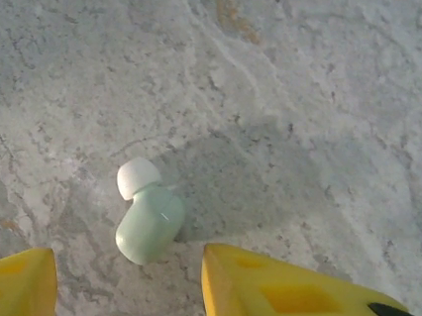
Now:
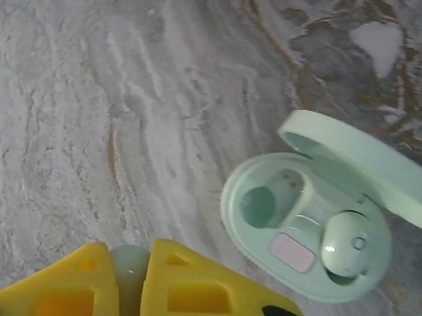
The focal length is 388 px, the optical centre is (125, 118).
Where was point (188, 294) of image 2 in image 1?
on the gripper
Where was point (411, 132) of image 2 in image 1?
out of view
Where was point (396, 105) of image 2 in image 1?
out of view
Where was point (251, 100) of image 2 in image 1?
out of view
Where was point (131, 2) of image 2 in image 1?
out of view
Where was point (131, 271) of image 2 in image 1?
moved
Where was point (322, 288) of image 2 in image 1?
out of view
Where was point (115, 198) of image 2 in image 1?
out of view
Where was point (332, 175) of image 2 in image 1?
out of view
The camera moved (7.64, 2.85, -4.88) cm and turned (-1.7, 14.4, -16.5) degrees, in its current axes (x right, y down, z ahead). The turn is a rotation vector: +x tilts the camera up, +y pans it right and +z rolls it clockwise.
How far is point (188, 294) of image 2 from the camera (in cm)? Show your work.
Same point in image 1: it moves with the camera, so can't triangulate
Estimated depth ≈ 7.1 cm
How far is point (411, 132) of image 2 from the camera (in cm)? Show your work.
Same point in image 1: out of view, so can't triangulate
Estimated depth ≈ 14.8 cm
